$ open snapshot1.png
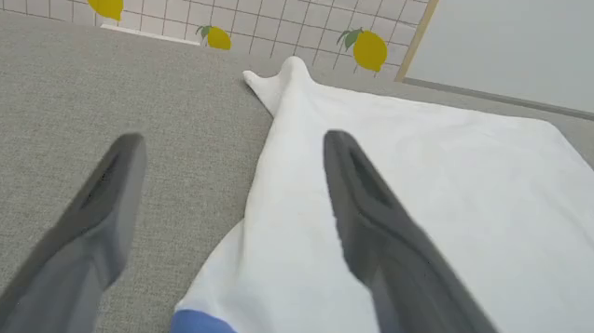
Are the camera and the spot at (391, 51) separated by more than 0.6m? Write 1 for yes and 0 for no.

1

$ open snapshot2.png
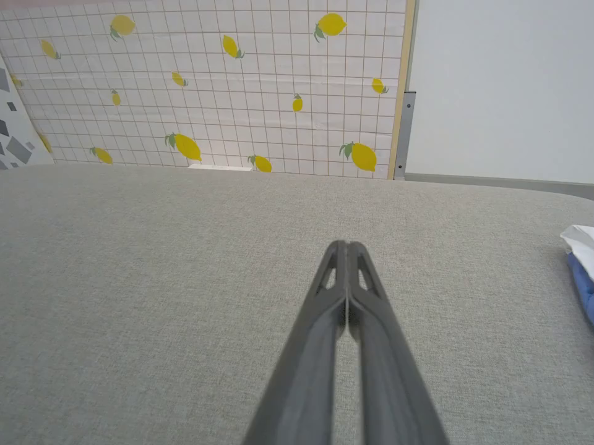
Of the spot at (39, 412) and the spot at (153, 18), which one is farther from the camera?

spot at (153, 18)

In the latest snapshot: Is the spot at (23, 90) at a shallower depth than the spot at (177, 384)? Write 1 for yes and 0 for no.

0

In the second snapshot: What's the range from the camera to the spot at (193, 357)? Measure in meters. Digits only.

0.220

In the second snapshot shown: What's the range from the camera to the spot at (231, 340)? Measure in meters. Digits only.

0.228

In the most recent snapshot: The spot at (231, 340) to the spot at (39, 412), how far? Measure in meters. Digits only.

0.124

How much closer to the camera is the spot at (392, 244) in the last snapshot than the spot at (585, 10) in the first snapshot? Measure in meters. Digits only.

0.909

